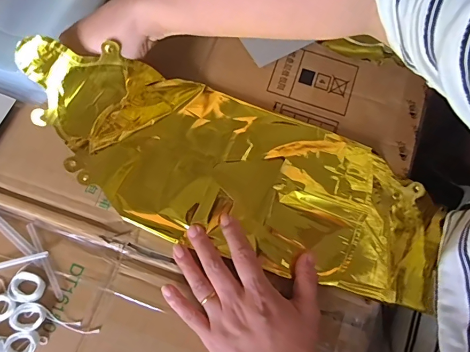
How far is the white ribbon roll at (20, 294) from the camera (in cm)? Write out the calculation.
Opposite edges: (8, 286), (45, 286)
True span: about 3.5 cm
Span in pixels = 45 - 8 = 37 px
Focal length: about 380 px
Distance = focal length * true span / span in pixels = 380 * 3.5 / 37 = 35.9 cm
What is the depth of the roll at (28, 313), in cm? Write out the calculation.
Opposite edges: (9, 318), (45, 318)
True span: about 3.3 cm
Span in pixels = 45 - 9 = 36 px
Distance = focal length * true span / span in pixels = 380 * 3.3 / 36 = 34.8 cm
